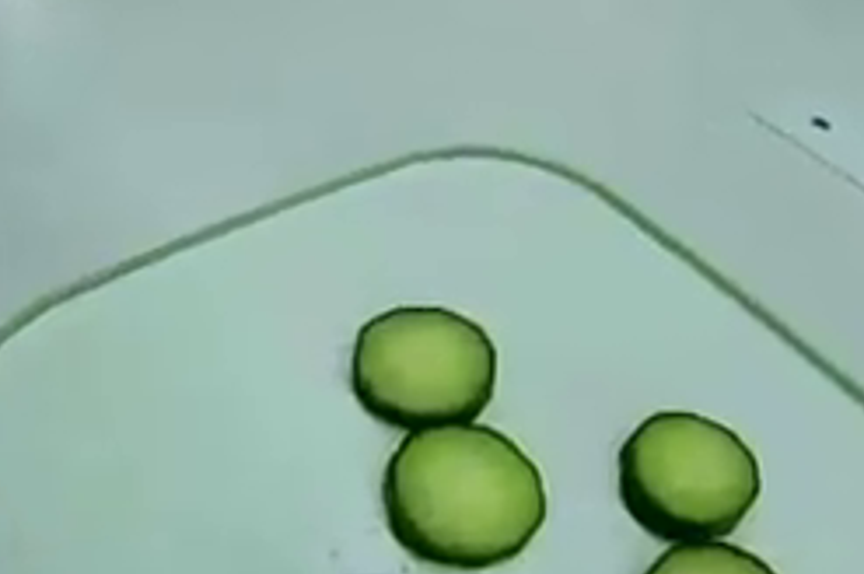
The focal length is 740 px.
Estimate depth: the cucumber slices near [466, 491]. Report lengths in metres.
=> 0.143
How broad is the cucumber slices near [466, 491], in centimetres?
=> 3.2
